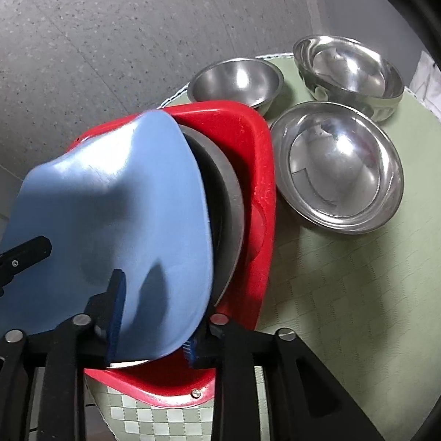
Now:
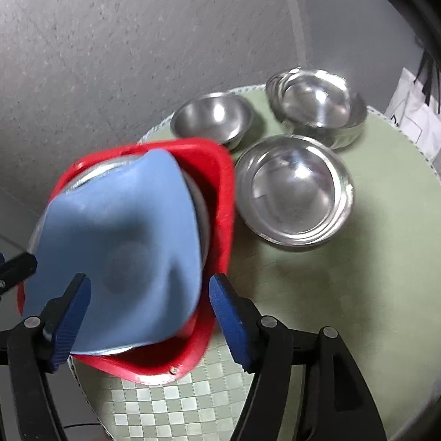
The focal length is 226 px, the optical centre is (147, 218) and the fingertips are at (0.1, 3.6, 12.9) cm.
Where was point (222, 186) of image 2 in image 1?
[257, 155]
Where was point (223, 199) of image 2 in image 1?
[261, 171]
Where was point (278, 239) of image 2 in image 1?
[322, 223]
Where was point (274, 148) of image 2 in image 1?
[311, 115]
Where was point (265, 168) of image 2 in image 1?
[302, 138]
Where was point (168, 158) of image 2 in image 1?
[169, 121]
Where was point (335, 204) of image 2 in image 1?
[384, 184]
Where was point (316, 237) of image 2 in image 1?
[365, 223]
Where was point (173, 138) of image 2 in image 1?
[191, 103]
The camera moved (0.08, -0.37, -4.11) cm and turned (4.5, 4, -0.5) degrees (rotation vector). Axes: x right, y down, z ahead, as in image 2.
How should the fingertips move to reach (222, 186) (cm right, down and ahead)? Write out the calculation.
In image 1: (257, 155)
Lens distortion: too large to triangulate
Depth by eye ≈ 17.0 cm
Right of the camera ≈ 5.9 cm
Down from the camera ≈ -2.5 cm
From the fingertips = (right, down, depth) - fingertips = (5.9, -2.5, 17.0) - (0.1, 3.6, 12.9) = (5.8, -6.1, 4.1) cm
Between the fingers? no
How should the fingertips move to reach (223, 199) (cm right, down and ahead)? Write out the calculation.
In image 1: (261, 171)
Lens distortion: too large to triangulate
Depth by eye ≈ 16.5 cm
Right of the camera ≈ 5.8 cm
Down from the camera ≈ -1.4 cm
From the fingertips = (right, down, depth) - fingertips = (5.8, -1.4, 16.5) - (0.1, 3.6, 12.9) = (5.7, -5.0, 3.6) cm
Between the fingers? no
